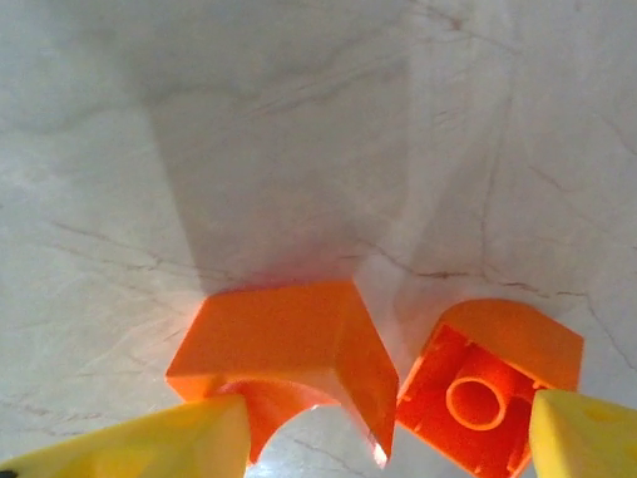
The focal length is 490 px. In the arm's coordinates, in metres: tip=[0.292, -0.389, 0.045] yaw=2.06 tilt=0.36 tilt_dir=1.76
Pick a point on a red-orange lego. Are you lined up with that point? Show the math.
Red-orange lego: pixel (292, 348)
Spot straight below the gripper: (386, 412)
Gap right in the picture ≈ -0.015 m
Gap up in the picture ≈ 0.018 m
Picture right, in the arm's axes = (cos(yaw), sin(yaw)) = (cos(2.06), sin(2.06)) = (-0.470, 0.883)
Picture up, in the arm's axes = (-sin(yaw), cos(yaw)) = (-0.883, -0.470)
Move = gap right × picture right + gap up × picture up = -0.015 × (-0.470, 0.883) + 0.018 × (-0.883, -0.470) = (-0.009, -0.022) m
Target = tip + move = (0.292, -0.389) + (-0.009, -0.022) = (0.283, -0.411) m
Distance to move = √((-0.009)² + (-0.022)²) = 0.024 m
Lined up (within 0.02 m)? 0.024 ≥ 0.02, so no
